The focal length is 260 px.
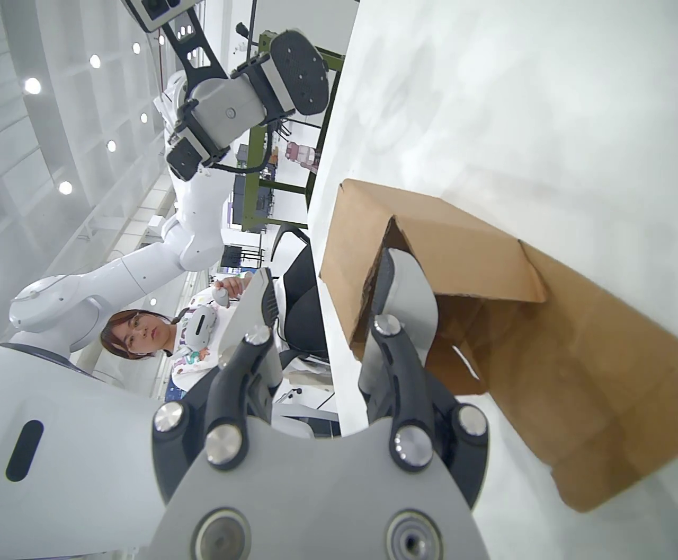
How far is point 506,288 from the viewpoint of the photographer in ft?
0.355

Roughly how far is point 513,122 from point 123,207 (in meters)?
5.978

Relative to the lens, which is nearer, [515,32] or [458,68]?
[515,32]

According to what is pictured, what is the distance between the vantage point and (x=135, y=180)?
15.130 feet

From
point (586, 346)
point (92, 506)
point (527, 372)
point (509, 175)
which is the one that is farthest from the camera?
point (92, 506)

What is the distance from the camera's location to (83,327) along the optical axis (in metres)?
0.437

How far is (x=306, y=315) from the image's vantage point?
0.755m

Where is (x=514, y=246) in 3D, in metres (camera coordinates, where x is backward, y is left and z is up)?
(-0.126, -0.092, 0.008)

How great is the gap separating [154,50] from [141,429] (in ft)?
21.432

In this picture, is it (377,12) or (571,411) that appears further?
(377,12)

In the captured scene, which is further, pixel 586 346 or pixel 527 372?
pixel 527 372

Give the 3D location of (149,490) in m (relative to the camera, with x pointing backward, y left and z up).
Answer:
(-0.324, 0.272, -0.332)

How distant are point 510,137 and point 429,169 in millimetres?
73

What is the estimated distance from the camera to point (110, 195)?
13.632ft

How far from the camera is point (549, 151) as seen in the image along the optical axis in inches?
4.67

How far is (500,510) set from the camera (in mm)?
121

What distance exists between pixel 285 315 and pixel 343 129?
2.021ft

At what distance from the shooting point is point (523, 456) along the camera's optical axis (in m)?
0.116

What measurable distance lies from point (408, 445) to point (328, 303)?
1.293 feet

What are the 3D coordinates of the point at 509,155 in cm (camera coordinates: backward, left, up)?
(-14.0, -9.9, 6.1)

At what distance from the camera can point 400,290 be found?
0.092 meters

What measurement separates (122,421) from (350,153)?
0.536 meters

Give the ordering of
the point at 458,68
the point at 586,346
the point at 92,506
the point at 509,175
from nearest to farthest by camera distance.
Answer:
the point at 586,346
the point at 509,175
the point at 458,68
the point at 92,506
